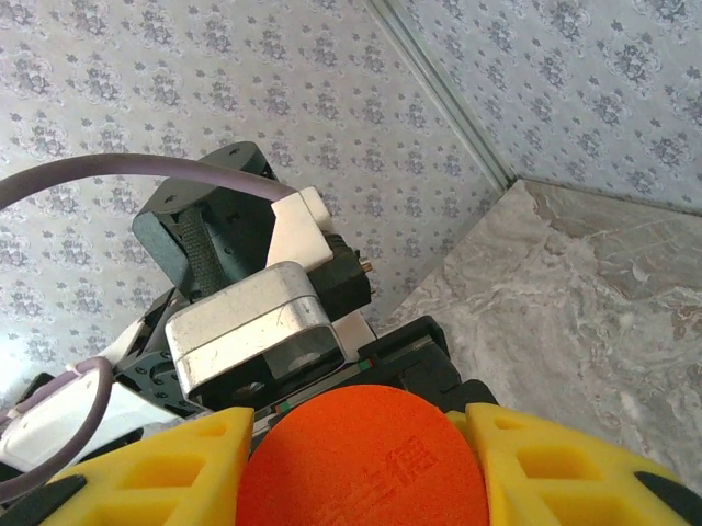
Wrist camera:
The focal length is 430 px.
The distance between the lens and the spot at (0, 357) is 69.5 cm.
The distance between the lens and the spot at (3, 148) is 61.3 cm.
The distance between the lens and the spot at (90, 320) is 72.4 cm.
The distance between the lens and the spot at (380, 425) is 8.0 cm.
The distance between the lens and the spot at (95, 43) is 61.2 cm.
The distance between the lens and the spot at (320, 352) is 12.5 cm.
